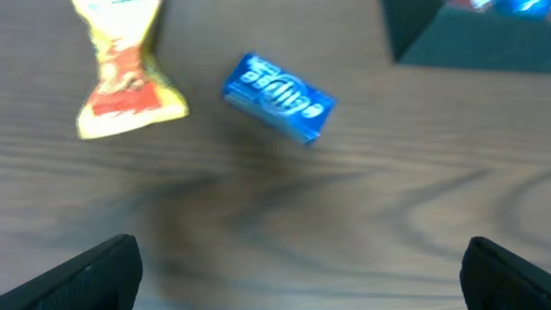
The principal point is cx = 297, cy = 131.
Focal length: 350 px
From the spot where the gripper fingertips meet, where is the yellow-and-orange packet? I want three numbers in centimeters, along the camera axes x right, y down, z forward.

(-10.6, -5.3, 13.3)

